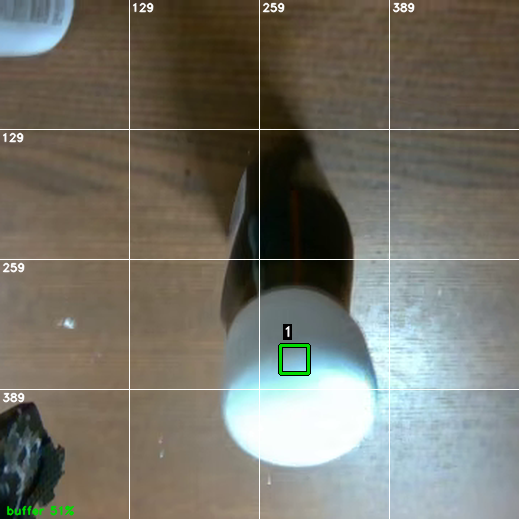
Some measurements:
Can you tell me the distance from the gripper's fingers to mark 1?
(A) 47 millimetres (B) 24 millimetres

(B)

